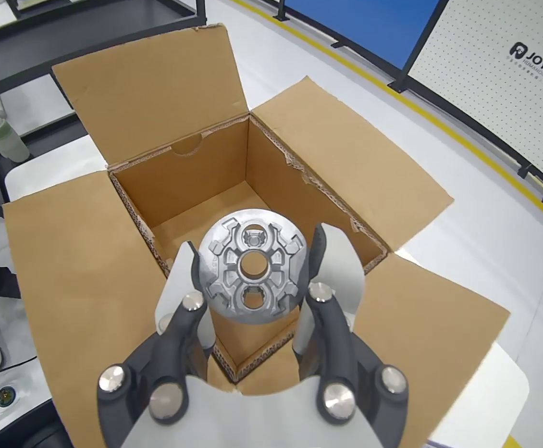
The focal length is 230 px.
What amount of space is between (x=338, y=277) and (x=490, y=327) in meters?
0.21

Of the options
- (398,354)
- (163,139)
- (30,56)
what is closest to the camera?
(398,354)

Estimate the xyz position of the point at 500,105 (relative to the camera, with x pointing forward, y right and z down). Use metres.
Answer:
(1.593, 1.671, -0.858)

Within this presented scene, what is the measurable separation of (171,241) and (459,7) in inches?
93.82

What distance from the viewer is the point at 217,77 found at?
1.106ft

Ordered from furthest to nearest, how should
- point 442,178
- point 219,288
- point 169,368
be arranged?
point 442,178 > point 219,288 > point 169,368

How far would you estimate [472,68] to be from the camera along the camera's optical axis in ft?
5.28

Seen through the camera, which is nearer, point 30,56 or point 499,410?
point 499,410

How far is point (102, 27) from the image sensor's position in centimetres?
56.4

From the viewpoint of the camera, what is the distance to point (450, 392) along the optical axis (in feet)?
0.54

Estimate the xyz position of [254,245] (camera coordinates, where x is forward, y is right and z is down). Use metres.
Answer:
(0.113, -0.008, 0.011)

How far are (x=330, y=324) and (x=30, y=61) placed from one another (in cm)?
79.1

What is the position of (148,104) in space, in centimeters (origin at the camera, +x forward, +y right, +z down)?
(29.7, -16.1, -15.5)

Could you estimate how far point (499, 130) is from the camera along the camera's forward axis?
167.6 cm

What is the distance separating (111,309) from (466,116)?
8.257 feet

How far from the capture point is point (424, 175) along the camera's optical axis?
1.069ft

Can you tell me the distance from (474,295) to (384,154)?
0.21 metres

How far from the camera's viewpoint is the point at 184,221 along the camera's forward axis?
438 mm

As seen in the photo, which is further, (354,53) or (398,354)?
(354,53)

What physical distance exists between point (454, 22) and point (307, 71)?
3.559 ft

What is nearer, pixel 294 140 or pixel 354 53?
pixel 294 140

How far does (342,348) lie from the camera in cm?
6.8

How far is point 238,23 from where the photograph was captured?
6.854 feet
